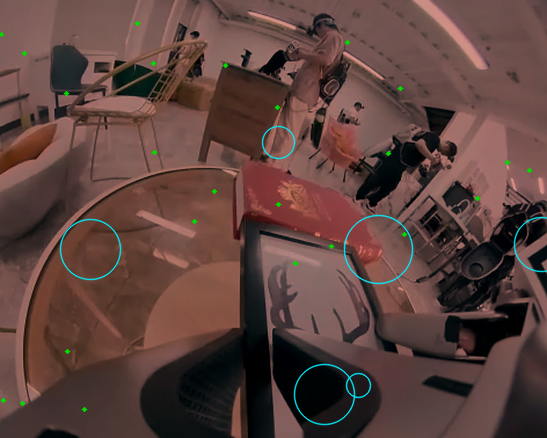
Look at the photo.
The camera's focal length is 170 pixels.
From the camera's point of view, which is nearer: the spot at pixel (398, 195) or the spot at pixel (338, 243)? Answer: When the spot at pixel (398, 195) and the spot at pixel (338, 243) are compared by distance to the camera, the closer is the spot at pixel (338, 243).
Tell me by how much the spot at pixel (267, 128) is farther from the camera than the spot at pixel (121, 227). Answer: The spot at pixel (267, 128) is farther from the camera than the spot at pixel (121, 227) by 97.1 cm.
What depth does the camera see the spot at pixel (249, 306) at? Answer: From the look of it, the spot at pixel (249, 306) is 10.3 cm from the camera.
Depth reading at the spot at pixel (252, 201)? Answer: The distance between the lens and the spot at pixel (252, 201) is 21.3 cm.
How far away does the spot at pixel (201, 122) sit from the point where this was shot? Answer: The photo places the spot at pixel (201, 122) at a depth of 232.8 cm.
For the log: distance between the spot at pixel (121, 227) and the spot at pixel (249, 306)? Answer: A straight line from the spot at pixel (121, 227) to the spot at pixel (249, 306) would be 20.9 cm long.
